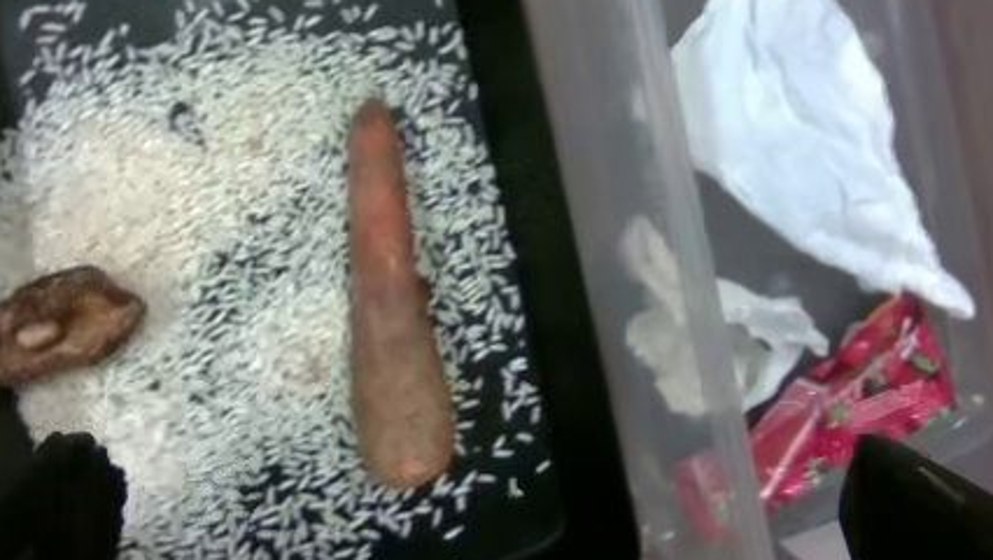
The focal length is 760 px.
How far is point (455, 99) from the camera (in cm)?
27.7
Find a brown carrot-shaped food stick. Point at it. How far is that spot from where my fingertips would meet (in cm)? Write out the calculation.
Where the fingertips would meet: at (473, 476), depth ≈ 9.5 cm
Brown carrot-shaped food stick: at (399, 388), depth ≈ 23.8 cm
Ahead = object depth - fingertip depth = 23.8 - 9.5 = 14.3 cm
Right of the fingertips ≈ -2.4 cm
Down from the fingertips ≈ 2.3 cm
Straight-line distance = √(ahead² + right² + down²) = √(14.3² + (-2.4)² + 2.3²) = 14.7 cm
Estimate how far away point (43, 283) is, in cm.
22.3
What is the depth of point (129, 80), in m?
0.246
